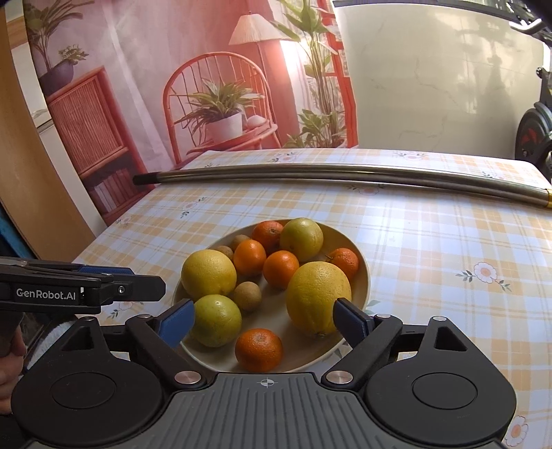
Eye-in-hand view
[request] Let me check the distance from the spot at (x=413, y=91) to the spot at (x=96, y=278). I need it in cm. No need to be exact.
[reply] 149 cm.
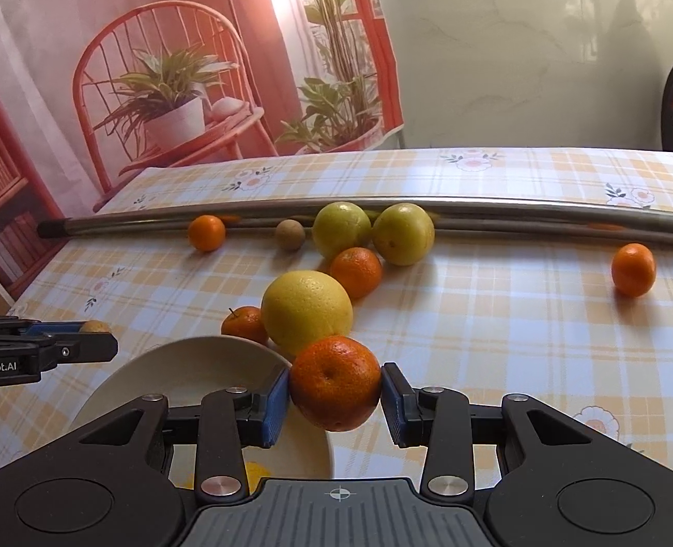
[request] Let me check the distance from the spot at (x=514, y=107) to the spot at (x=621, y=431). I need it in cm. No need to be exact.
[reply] 130 cm.
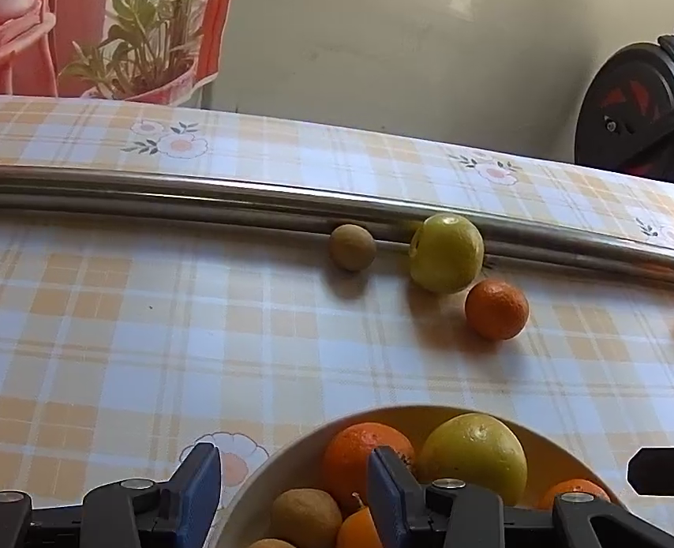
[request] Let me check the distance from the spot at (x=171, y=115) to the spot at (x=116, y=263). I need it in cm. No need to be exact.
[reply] 20 cm.
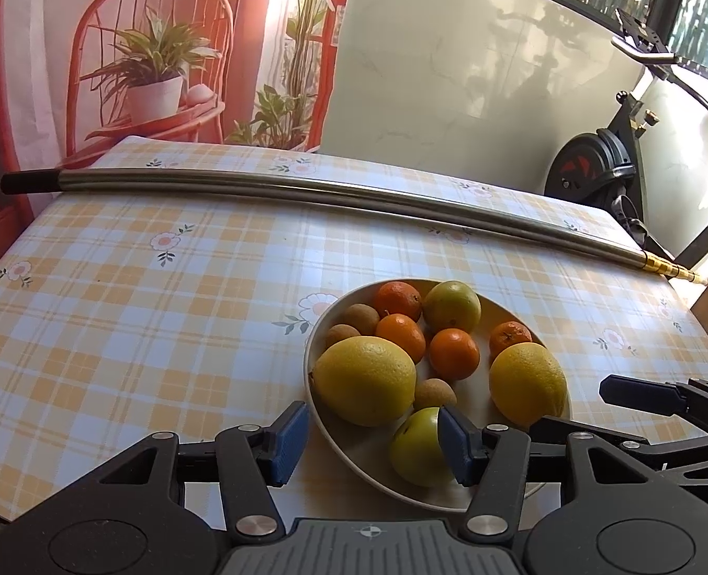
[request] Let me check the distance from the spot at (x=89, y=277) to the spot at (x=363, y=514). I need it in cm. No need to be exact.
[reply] 30 cm.
